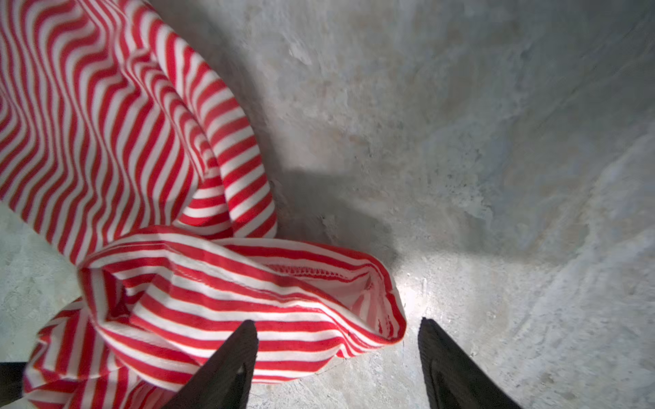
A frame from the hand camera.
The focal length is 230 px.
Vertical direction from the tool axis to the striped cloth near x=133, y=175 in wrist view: up
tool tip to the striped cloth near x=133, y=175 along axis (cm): 8.6
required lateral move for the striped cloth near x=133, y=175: left
